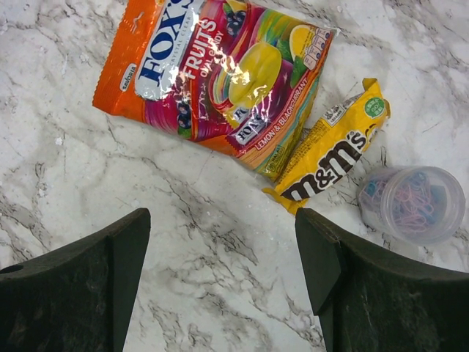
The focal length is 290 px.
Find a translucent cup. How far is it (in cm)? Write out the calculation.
Position in the image: (415, 203)
Endpoints: (411, 166), (411, 242)
Apparent size = 242 - 166 = 76 px
Actual size ≈ 5.7 cm
Distance from the camera = focal length * actual size / apparent size = 290 * 5.7 / 76 = 21.8 cm
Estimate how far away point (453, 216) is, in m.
0.213
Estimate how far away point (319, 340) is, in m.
0.263
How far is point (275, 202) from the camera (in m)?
0.255
